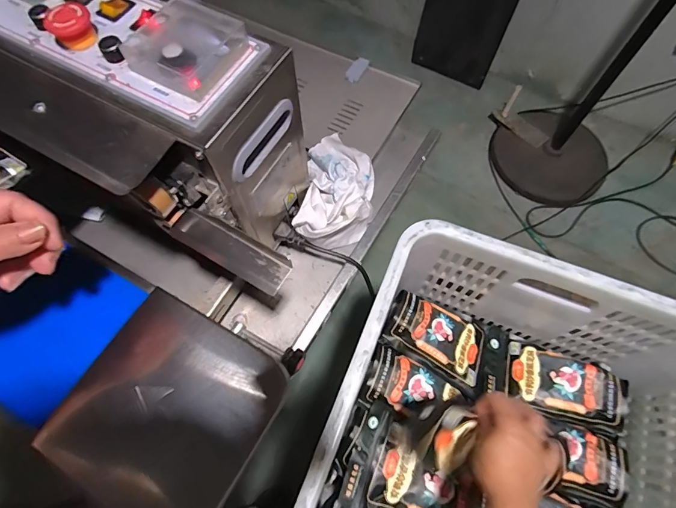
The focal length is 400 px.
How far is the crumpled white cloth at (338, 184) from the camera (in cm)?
58.6
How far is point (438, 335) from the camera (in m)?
0.60
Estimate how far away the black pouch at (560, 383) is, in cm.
60.9
